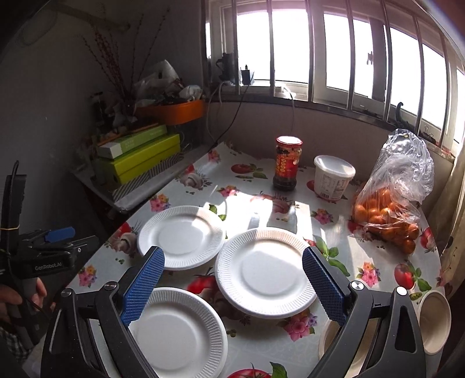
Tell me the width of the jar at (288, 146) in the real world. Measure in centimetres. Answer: My estimate is 5.6 cm.
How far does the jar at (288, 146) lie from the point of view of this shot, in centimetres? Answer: 39.4 cm.
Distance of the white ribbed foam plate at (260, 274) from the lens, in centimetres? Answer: The white ribbed foam plate at (260, 274) sits about 27.3 cm away.
